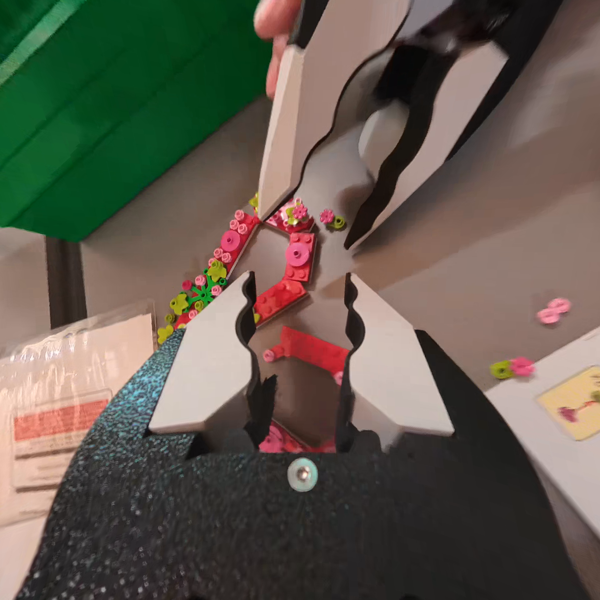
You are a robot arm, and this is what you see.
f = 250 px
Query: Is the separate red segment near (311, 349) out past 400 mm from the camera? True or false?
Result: false
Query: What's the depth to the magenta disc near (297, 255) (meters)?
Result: 0.161 m
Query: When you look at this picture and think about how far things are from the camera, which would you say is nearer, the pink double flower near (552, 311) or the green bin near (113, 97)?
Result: the pink double flower
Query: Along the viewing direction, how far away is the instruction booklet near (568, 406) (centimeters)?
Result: 12.3 cm
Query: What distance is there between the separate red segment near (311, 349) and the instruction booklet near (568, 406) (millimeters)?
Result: 130 mm
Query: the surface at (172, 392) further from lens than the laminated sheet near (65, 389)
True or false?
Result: false
